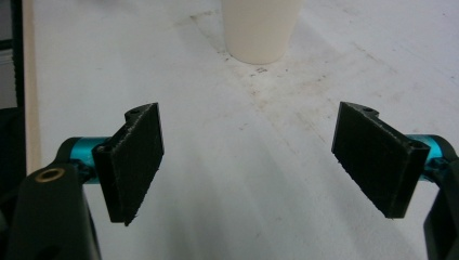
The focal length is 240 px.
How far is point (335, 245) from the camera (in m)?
0.118
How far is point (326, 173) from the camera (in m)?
0.141
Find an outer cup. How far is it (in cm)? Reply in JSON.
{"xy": [259, 20], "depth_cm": 16.5}
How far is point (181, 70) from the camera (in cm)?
18.9
